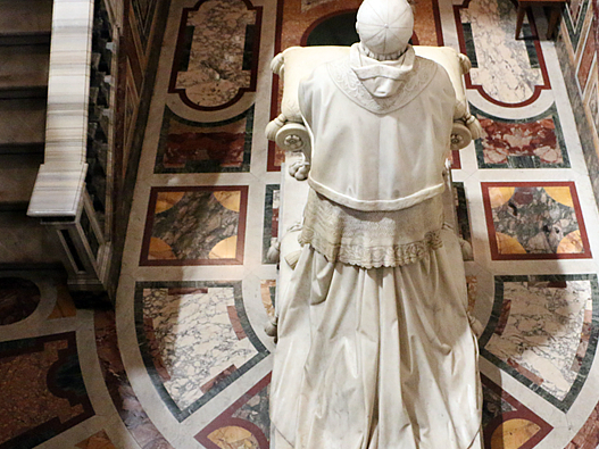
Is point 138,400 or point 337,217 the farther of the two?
point 138,400

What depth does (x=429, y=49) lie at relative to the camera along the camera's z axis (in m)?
4.25

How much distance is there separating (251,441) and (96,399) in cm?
91

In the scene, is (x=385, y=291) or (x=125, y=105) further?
(x=125, y=105)

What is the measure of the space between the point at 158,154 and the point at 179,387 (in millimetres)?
1880

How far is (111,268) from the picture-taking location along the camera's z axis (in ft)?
15.0

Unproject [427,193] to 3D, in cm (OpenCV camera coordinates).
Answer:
(50, -12, 285)

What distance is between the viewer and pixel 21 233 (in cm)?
467

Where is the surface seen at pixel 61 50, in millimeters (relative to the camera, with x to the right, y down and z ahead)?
(-1338, -984, 4335)

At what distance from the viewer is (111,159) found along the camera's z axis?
184 inches

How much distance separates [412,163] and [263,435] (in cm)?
189

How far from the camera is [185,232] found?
4.91 metres

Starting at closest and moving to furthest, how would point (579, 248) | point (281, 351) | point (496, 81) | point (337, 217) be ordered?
point (337, 217), point (281, 351), point (579, 248), point (496, 81)

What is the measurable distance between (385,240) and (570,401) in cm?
178

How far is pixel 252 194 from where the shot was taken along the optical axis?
5.04 metres

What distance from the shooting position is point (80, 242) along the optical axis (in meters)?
4.13

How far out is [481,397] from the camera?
11.9 feet

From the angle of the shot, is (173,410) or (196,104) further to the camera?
(196,104)

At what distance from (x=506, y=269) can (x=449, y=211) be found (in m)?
0.54

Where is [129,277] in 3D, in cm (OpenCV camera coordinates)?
(-106, 34, 470)

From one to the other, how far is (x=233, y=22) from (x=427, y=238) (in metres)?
3.75

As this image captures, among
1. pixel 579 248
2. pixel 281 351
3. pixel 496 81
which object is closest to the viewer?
pixel 281 351

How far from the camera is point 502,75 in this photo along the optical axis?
5.69 metres
